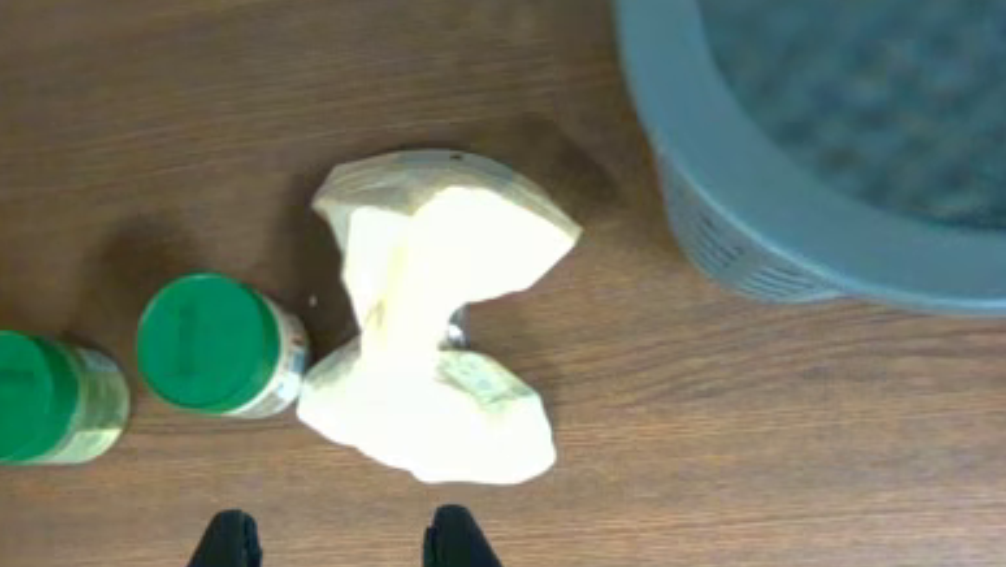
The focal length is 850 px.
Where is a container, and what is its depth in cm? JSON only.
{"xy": [32, 391], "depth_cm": 41.4}
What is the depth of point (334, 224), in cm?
44.7
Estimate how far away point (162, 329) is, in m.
0.408
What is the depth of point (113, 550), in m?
0.477
